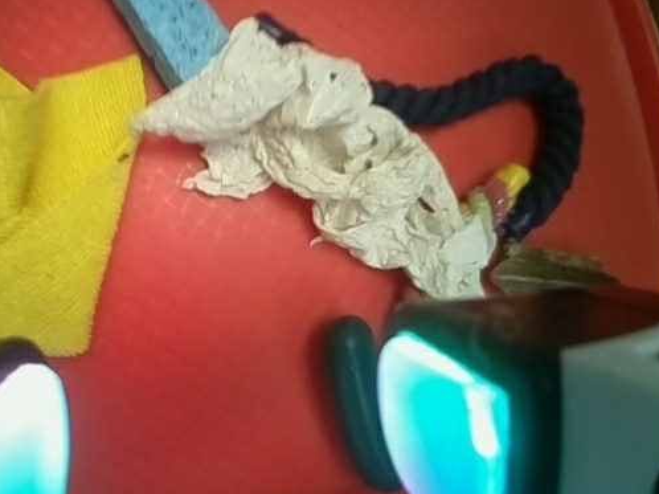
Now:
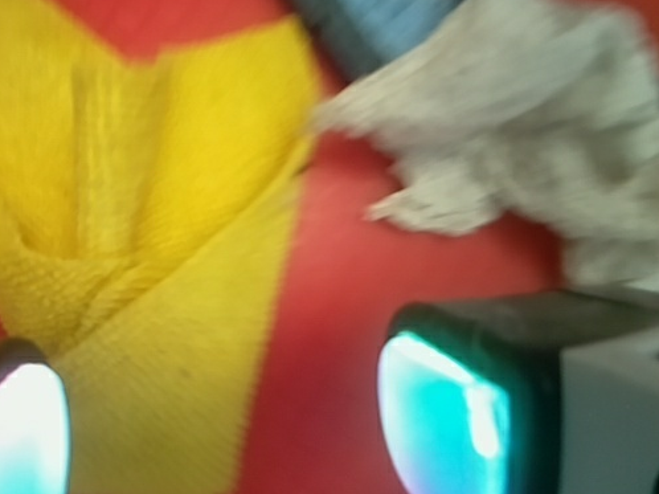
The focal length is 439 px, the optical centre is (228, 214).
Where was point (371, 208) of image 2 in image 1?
[188, 180]
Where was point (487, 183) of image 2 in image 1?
[262, 163]
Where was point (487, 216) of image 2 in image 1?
[262, 185]
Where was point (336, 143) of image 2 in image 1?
[165, 137]
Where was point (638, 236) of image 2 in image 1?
[351, 196]
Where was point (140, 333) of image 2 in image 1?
[22, 251]
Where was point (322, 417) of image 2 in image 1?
[154, 315]
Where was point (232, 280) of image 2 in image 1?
[79, 221]
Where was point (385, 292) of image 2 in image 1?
[197, 234]
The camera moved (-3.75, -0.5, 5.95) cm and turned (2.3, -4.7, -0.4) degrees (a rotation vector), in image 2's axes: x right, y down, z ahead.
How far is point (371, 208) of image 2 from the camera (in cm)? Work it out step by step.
In image 1: (188, 180)
Lens distortion: small
With the camera's turn undone = (188, 180) rotated by (-2.3, 4.7, 0.4) degrees = (224, 198)
Shift in x = 224 - 371 = -147 px
Pixels from centre = 224 - 228 = -4 px
Depth = (focal length * move right - pixels from centre * move ahead) / shift = (439 * (-3.75) - (-4) * 5.95) / (-147) = (-1646.25 - (-23.8)) / (-147) = -1622.45 / (-147) = 11.0 cm
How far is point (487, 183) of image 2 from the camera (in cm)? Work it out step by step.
In image 1: (262, 163)
Lens distortion: too large to triangulate
Depth ≈ 10.3 cm
